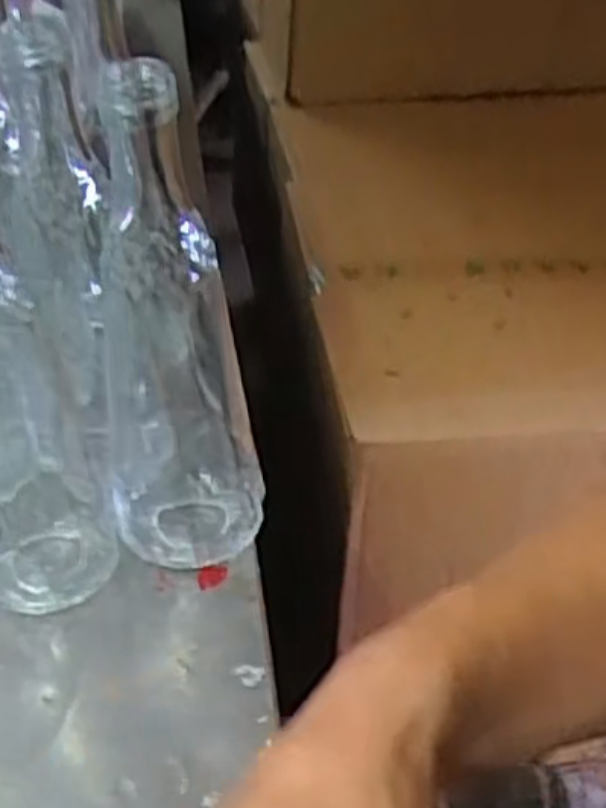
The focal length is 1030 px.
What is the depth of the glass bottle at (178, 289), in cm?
41.3
